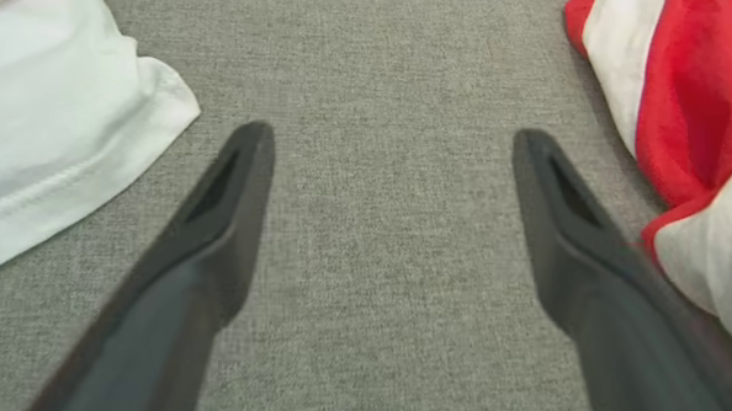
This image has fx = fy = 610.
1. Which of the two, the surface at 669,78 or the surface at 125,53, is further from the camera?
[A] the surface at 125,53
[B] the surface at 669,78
[B] the surface at 669,78
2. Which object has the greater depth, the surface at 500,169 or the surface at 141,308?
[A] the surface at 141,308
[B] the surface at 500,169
[B] the surface at 500,169
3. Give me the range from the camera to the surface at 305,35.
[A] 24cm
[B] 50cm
[A] 24cm
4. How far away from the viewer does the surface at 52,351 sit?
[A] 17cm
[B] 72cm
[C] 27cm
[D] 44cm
[A] 17cm
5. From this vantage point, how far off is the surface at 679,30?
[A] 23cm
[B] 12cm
[A] 23cm
